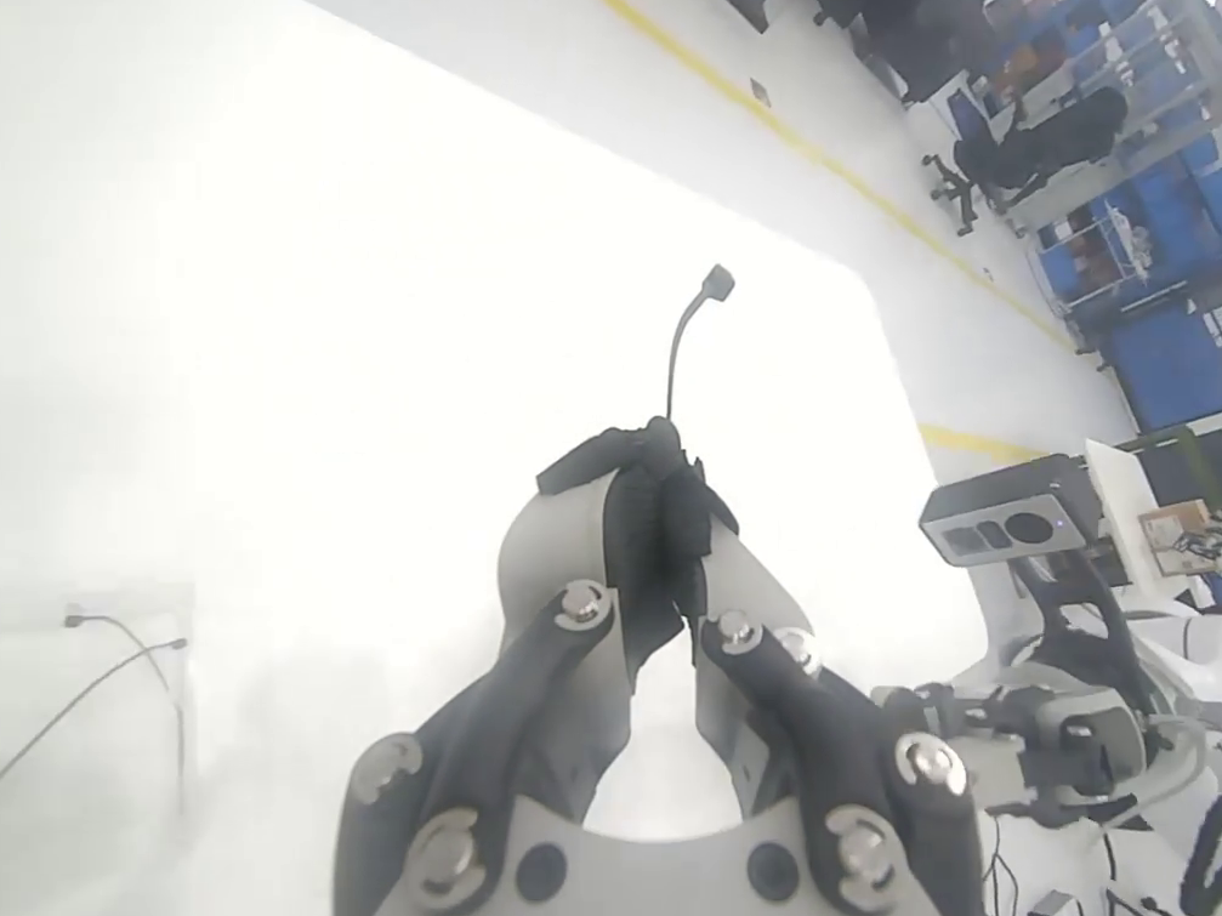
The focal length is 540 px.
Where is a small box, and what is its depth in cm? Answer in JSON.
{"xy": [1166, 524], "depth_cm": 199.9}
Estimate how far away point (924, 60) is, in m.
3.69
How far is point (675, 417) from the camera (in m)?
0.48
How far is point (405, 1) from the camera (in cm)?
135.5
